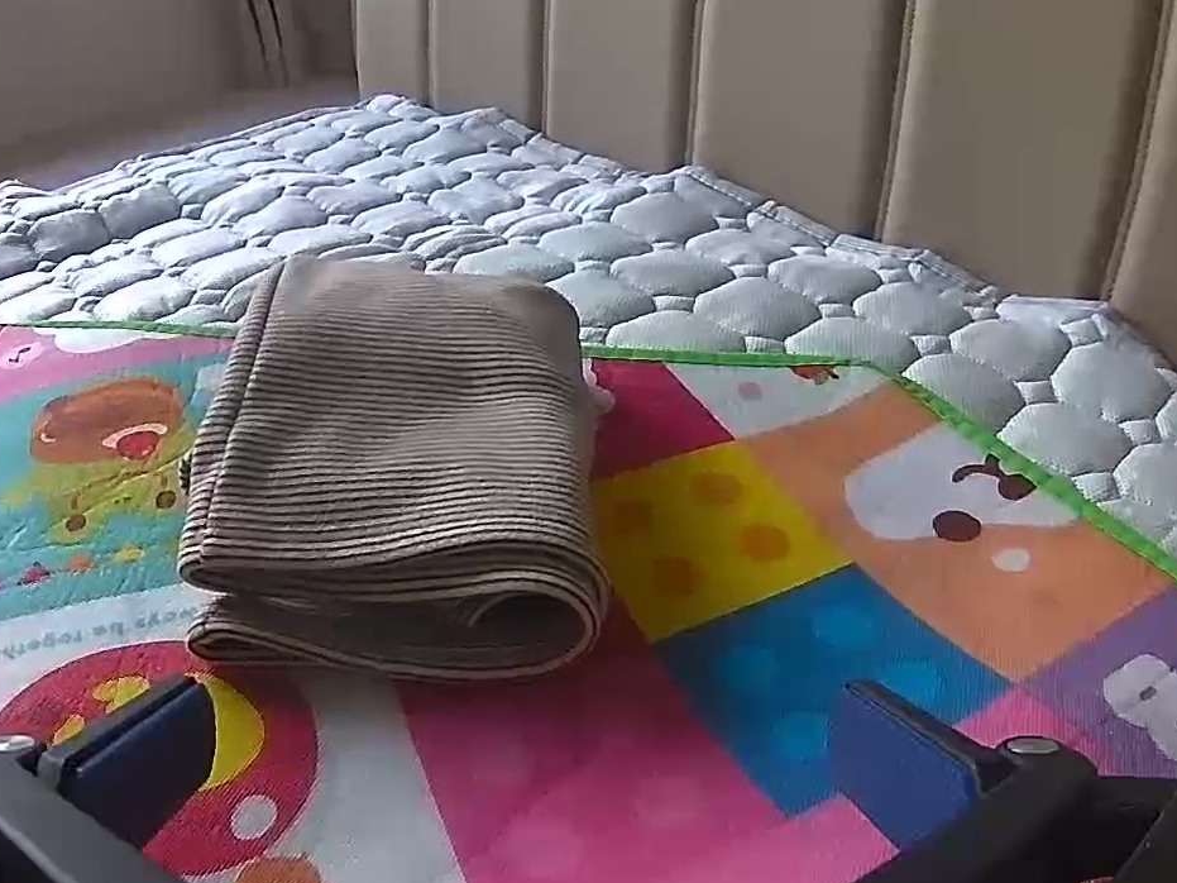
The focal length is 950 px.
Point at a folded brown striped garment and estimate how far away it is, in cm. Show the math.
Location: (393, 477)
Edge pixels: (189, 453), (589, 487)
Apparent span = √((589 - 189)² + (487 - 453)²) = 401 px
Real span ≈ 15.7 cm
Distance from the camera = focal length · real span / apparent span = 950 · 15.7 / 401 = 37.2 cm
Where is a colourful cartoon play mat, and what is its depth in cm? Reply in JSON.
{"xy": [774, 617], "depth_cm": 35.1}
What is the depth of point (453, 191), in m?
0.76
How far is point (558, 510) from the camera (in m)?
0.33
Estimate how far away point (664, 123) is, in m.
0.78
